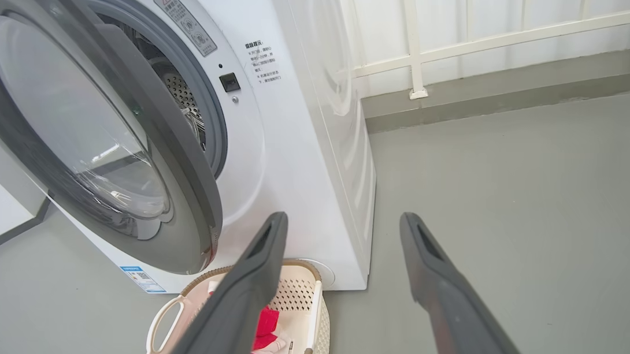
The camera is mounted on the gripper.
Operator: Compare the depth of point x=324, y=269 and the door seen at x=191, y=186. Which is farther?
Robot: point x=324, y=269
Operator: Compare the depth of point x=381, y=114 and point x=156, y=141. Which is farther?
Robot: point x=381, y=114
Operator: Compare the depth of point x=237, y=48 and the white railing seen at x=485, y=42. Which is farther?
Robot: white railing seen at x=485, y=42
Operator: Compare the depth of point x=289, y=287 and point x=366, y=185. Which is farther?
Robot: point x=366, y=185
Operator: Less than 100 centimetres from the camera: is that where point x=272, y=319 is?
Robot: yes
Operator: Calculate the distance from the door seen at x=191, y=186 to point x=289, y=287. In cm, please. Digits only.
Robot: 33.5
